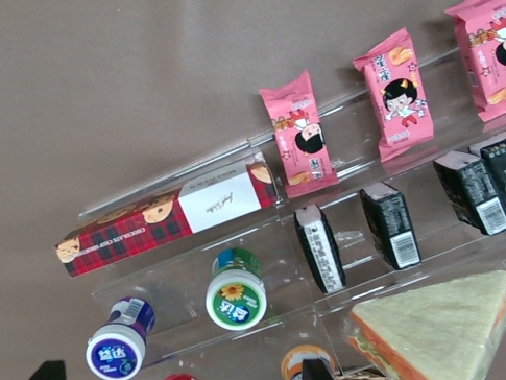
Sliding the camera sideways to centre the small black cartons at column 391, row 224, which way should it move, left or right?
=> right
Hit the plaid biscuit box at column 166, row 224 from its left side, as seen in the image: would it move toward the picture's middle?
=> yes
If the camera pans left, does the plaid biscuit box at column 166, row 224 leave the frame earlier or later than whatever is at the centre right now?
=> later
